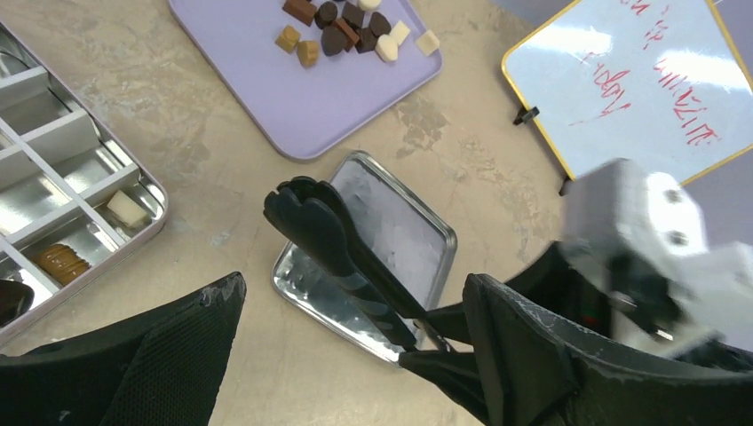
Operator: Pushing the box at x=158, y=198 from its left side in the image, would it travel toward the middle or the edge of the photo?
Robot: the middle
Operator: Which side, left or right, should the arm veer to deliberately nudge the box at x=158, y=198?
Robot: left
